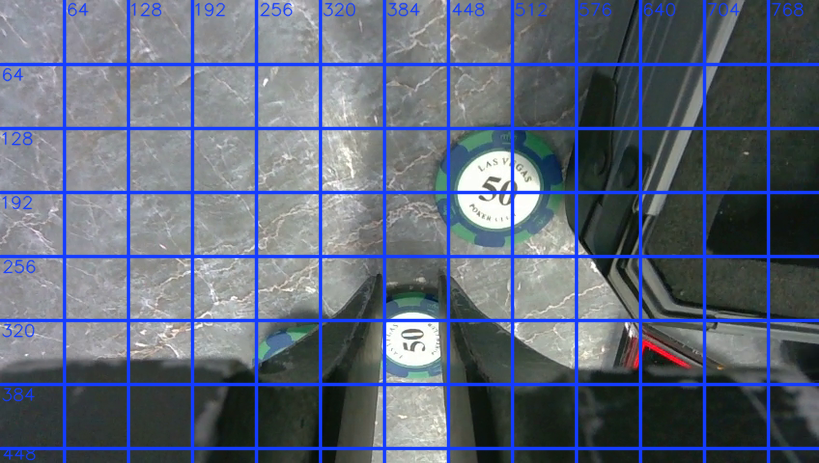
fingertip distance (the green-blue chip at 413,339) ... 1 in
